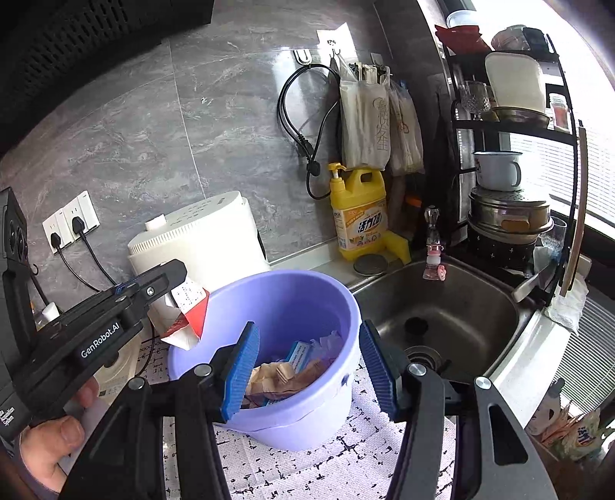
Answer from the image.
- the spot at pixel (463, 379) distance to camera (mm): 59
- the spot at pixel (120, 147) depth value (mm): 333
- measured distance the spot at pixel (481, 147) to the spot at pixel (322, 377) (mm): 685
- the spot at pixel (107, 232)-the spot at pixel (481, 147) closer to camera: spot at pixel (107, 232)
